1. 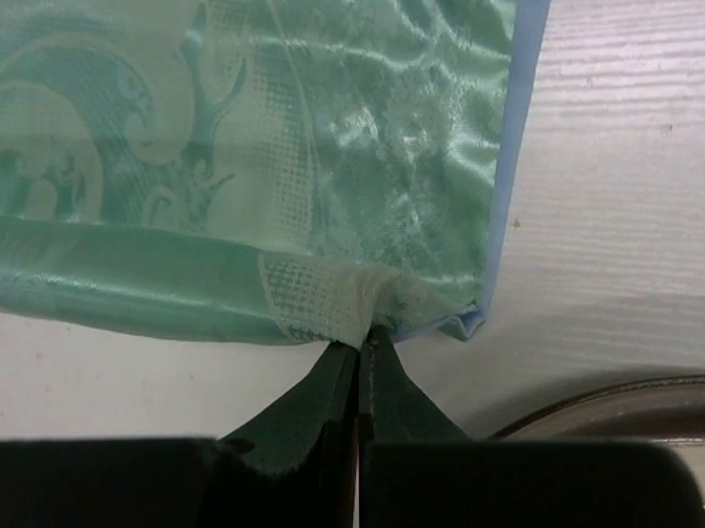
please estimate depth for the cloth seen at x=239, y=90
20.9 centimetres.
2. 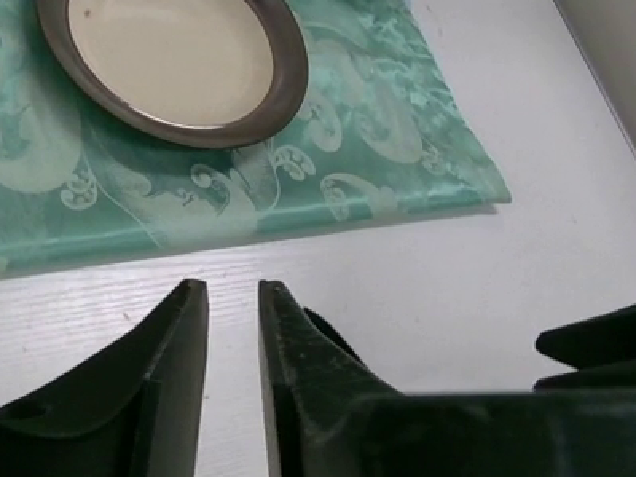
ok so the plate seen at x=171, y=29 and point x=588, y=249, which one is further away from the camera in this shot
Point x=588, y=249.
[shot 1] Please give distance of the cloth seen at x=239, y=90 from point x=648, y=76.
14.0 centimetres.
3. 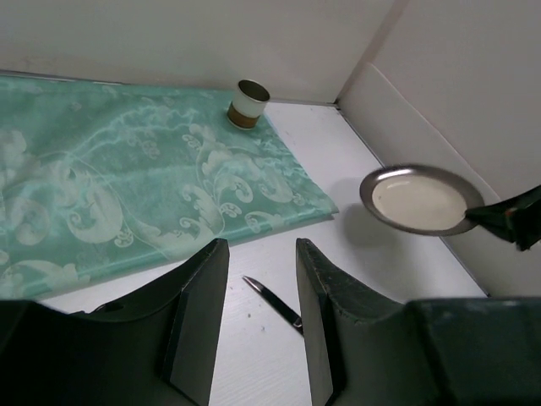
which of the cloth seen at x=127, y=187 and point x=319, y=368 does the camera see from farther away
The cloth seen at x=127, y=187.
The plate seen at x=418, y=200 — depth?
65.0 centimetres.
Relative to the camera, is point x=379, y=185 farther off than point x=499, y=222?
Yes.
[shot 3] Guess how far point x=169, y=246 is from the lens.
46.8 centimetres.
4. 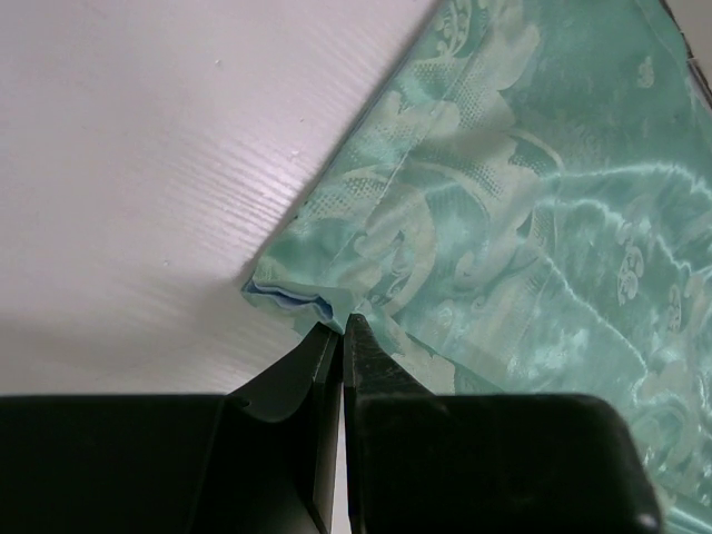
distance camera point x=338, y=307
18.5 centimetres.
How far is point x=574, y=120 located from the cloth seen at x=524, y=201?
6.6 centimetres.
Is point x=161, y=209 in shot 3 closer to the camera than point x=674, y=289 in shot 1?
No.
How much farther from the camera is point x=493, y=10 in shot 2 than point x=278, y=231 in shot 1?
57.9 centimetres.
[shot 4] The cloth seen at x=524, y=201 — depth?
24.2 centimetres.
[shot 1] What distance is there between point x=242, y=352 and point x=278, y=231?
5.1 centimetres.
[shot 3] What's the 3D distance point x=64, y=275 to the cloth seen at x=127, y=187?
16.3 centimetres.
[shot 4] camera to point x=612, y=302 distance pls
30.8 centimetres.
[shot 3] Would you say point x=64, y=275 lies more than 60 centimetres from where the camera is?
No.
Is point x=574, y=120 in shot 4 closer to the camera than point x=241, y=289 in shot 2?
Yes.
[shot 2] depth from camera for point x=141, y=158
43.8 centimetres.
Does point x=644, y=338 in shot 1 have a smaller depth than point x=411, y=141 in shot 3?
Yes.
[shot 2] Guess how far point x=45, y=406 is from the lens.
7.3 centimetres.
